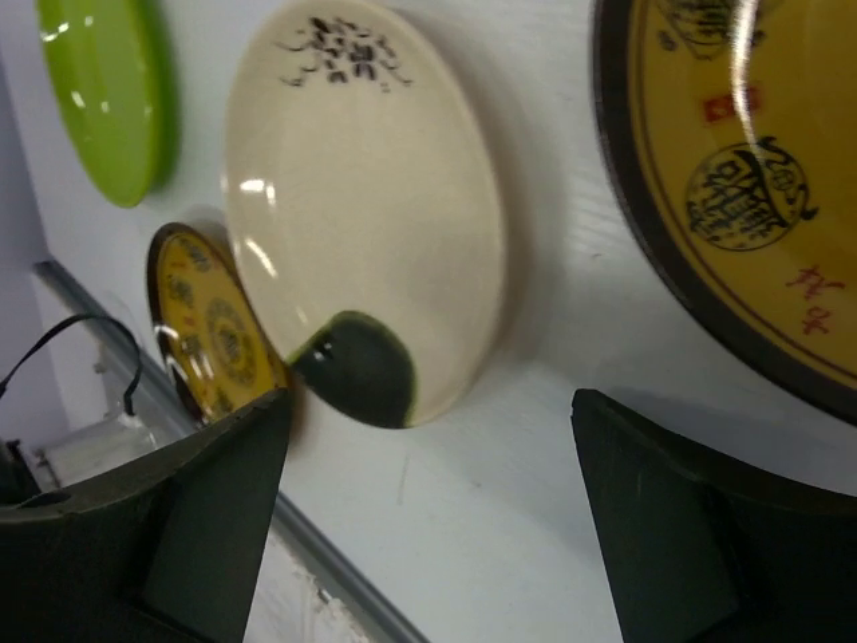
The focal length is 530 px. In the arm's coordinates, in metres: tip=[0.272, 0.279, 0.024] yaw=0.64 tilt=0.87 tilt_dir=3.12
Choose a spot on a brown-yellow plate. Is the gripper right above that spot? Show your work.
Brown-yellow plate: pixel (735, 173)
Going straight down, the gripper lands at: (506, 365)
Gap right in the image ~ 0.061 m
Gap up in the image ~ 0.065 m
Image right, in the arm's axes = (cos(yaw), sin(yaw)) = (cos(0.64), sin(0.64)) = (0.802, 0.597)
Image up, in the arm's axes = (-sin(yaw), cos(yaw)) = (-0.597, 0.802)
Move = gap right * image right + gap up * image up = 0.061 * (0.802, 0.597) + 0.065 * (-0.597, 0.802) = (0.010, 0.089) m
Target = tip + move = (0.272, 0.279) + (0.010, 0.089) = (0.282, 0.368) m
Distance to move = sqrt(0.010**2 + 0.089**2) = 0.090 m
Lined up (within 0.02 m)? 0.090 >= 0.02, so no
